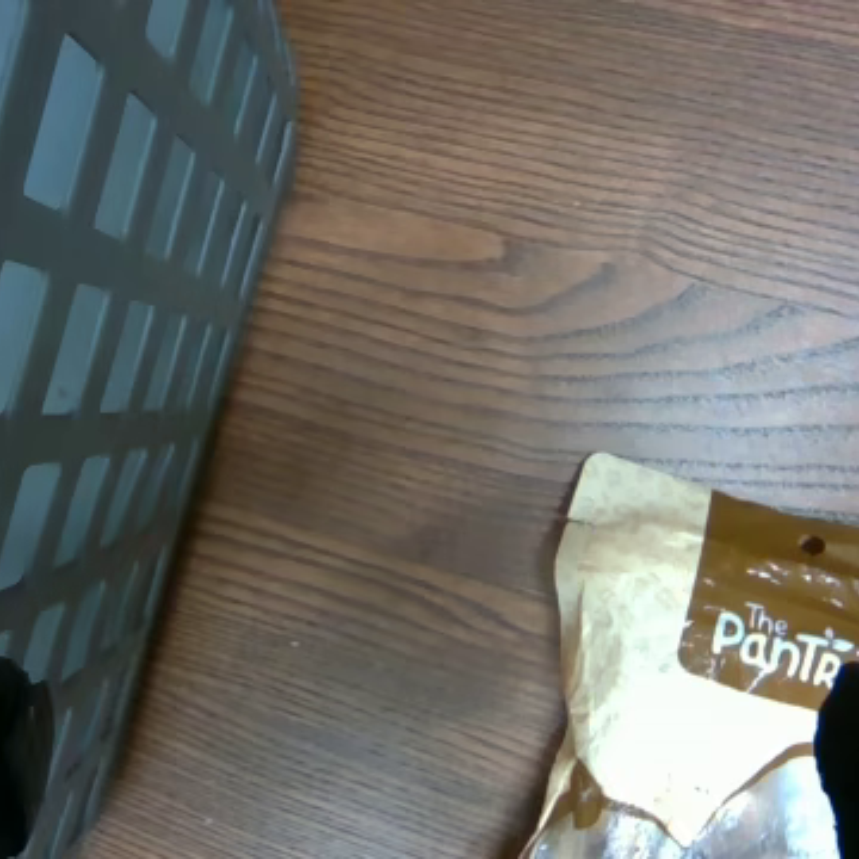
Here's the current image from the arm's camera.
Operator: In the approach direction, what's the distance between the fingertips and the tan snack bag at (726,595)?
Robot: around 0.123m
Operator: Is the gripper to the left of the tan snack bag in the image? Reply YES or NO.
Robot: YES
